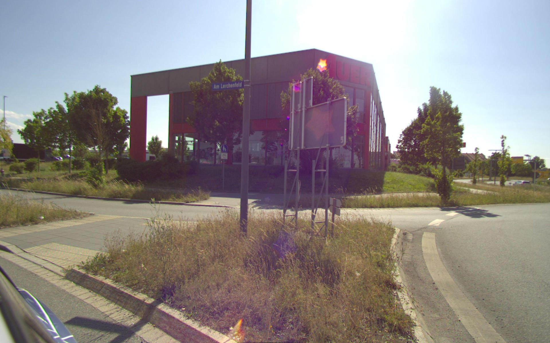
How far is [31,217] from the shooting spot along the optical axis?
7.56 m

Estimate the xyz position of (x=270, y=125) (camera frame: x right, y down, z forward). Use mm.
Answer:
(-43, -4224, 27827)

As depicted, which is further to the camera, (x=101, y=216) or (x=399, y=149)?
(x=399, y=149)

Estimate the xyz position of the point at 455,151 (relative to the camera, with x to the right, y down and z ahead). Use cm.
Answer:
(950, -93, 1469)

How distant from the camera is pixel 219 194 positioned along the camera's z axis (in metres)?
18.2

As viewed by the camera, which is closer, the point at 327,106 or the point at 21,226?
the point at 327,106

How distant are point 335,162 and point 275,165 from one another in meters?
7.35

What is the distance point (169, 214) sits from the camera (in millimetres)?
10080

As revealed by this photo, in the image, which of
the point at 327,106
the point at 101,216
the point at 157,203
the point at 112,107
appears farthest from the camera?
the point at 112,107

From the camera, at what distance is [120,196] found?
1505cm

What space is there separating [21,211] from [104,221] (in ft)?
8.41

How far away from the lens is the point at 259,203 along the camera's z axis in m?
13.6

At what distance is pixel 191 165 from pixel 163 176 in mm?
2479

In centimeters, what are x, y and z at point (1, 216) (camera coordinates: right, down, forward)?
(-713, 118, 757)

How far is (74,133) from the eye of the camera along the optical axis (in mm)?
25497

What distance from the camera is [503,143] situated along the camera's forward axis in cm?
3230

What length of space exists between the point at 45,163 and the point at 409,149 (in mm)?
56398

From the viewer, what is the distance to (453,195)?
15.1m

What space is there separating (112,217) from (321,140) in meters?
6.67

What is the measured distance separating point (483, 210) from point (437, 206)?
1.75 metres

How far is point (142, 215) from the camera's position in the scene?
9536 millimetres

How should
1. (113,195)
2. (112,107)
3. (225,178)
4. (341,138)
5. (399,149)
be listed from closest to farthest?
1. (341,138)
2. (113,195)
3. (225,178)
4. (112,107)
5. (399,149)
